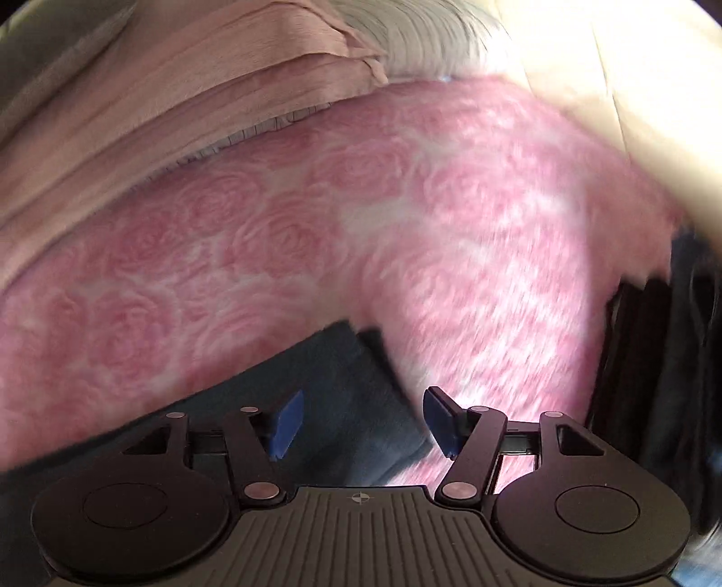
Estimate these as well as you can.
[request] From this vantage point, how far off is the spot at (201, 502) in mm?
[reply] 49mm
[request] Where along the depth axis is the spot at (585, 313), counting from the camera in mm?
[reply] 232mm
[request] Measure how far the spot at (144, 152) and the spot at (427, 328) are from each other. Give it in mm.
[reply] 405mm
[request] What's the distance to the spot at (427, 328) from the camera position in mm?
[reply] 239mm
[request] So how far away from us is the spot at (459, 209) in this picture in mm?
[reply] 303mm
